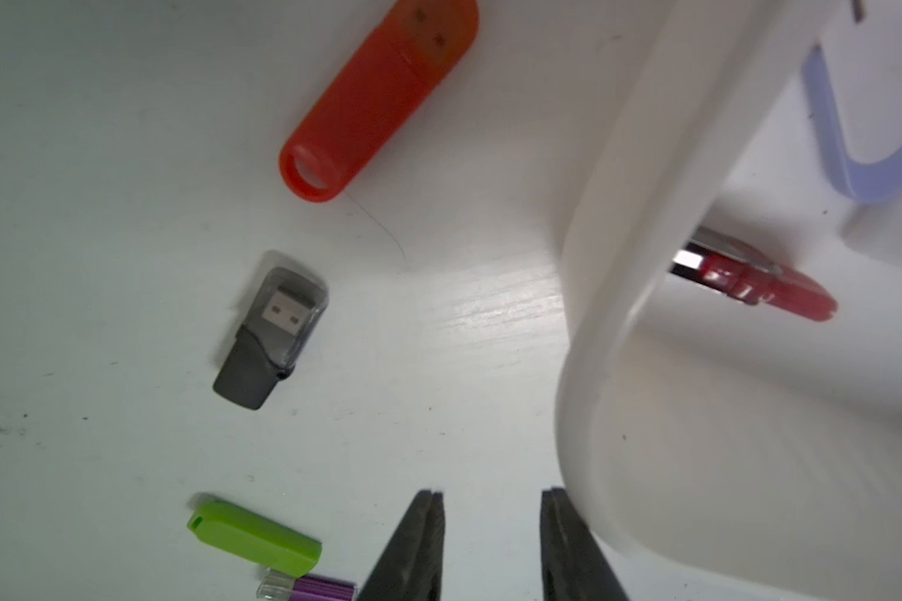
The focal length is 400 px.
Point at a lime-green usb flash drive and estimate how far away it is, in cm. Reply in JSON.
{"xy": [229, 528], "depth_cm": 17.5}
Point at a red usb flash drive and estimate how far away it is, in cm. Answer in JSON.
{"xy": [408, 54], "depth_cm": 9.1}
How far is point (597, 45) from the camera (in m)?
0.098
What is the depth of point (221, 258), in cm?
12.3
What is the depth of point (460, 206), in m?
0.116
